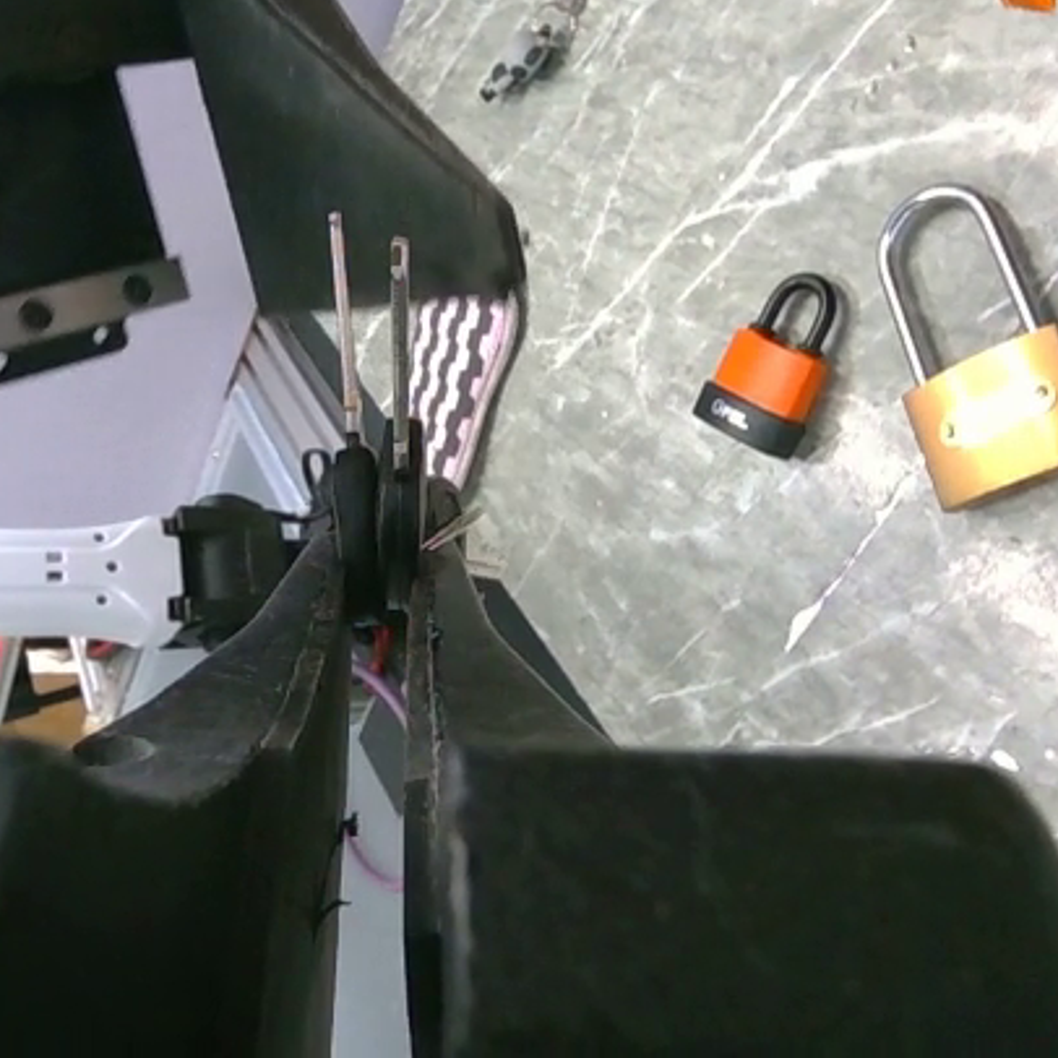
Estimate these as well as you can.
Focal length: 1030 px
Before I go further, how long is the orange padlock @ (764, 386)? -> 7.2 cm.
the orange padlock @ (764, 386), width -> 4.0 cm.
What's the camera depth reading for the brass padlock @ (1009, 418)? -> 33.3 cm.
